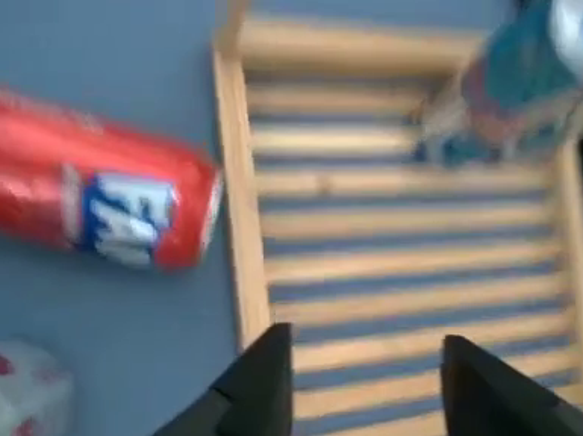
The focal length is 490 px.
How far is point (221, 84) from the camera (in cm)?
28.3
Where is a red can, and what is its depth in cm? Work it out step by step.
Pixel: (43, 174)
Opposite edges: (49, 245), (87, 114)
Span in pixels = sqrt((87 - 49)^2 + (245 - 114)^2) = 136 px
Actual span: about 6.4 cm
Distance = focal length * actual span / span in pixels = 490 * 6.4 / 136 = 23.1 cm
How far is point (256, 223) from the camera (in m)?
0.28
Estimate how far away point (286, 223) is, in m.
0.30
